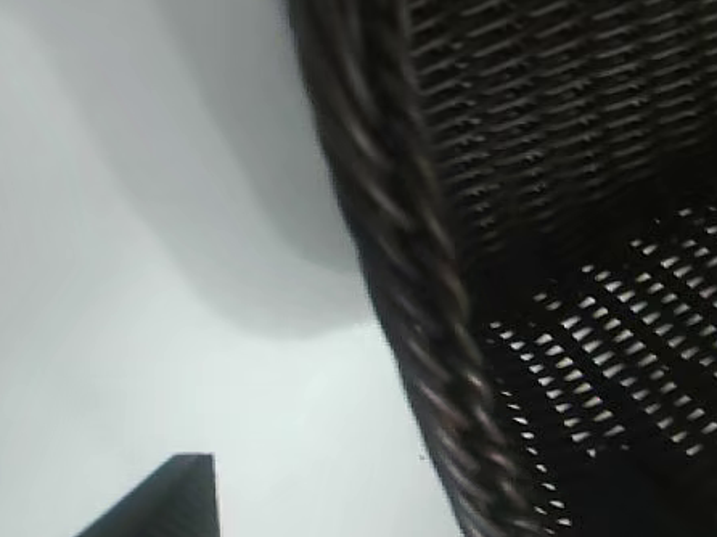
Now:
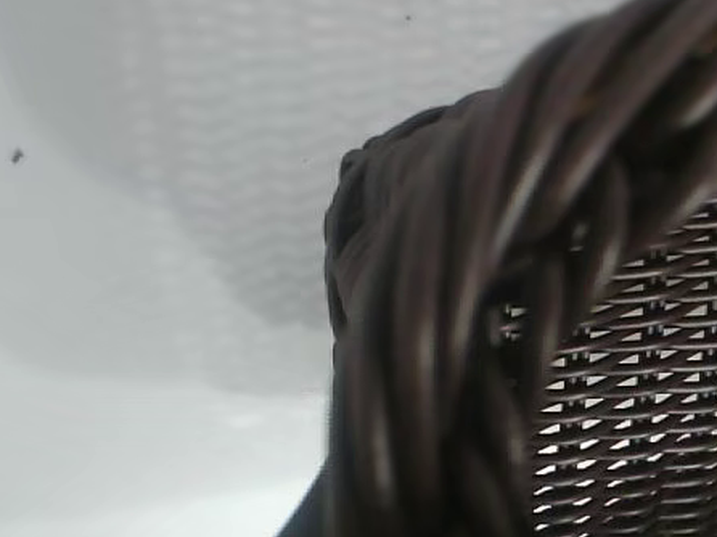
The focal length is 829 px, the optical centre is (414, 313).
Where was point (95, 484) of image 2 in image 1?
[90, 95]
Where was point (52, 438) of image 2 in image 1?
[52, 14]
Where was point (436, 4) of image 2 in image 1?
out of view
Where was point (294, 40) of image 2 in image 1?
out of view
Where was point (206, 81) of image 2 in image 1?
out of view
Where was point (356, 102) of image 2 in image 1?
out of view
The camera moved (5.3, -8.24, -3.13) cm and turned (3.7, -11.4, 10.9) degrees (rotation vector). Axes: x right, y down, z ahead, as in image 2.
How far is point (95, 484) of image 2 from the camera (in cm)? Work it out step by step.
Match in image 1: (90, 95)
Lens distortion: small
Corrected for the turn = (90, 95) rotated by (-3.7, 11.4, -10.9) degrees = (243, 207)
Shift in y = 207 - 484 = -277 px
Pixels from centre = 207 - 313 = -106 px
Depth = (focal length · move down - pixels from centre · move ahead) / shift = (829 · (-8.24) - (-106) · (-3.13)) / (-277) = (-6830.96 - 331.78) / (-277) = -7162.74 / (-277) = 25.9 cm
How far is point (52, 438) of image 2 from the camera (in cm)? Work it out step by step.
Match in image 1: (52, 14)
Lens distortion: small
Corrected for the turn = (52, 14) rotated by (-3.7, 11.4, -10.9) degrees = (199, 143)
Shift in y = 143 - 438 = -295 px
Pixels from centre = 143 - 313 = -170 px
Depth = (focal length · move down - pixels from centre · move ahead) / shift = (829 · (-8.24) - (-170) · (-3.13)) / (-295) = (-6830.96 - 532.1) / (-295) = -7363.06 / (-295) = 25.0 cm
